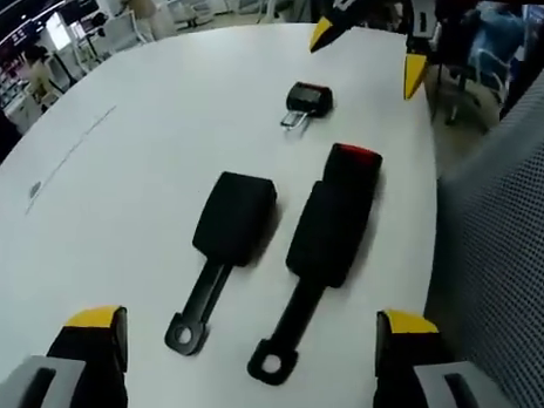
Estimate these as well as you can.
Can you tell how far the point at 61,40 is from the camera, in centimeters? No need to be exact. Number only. 176
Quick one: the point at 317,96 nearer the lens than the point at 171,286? no
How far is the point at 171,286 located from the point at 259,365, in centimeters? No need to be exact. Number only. 10
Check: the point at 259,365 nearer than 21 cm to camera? yes
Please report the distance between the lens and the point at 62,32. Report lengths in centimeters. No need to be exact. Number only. 171
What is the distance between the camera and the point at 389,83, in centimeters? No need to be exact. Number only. 32
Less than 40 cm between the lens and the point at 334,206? yes
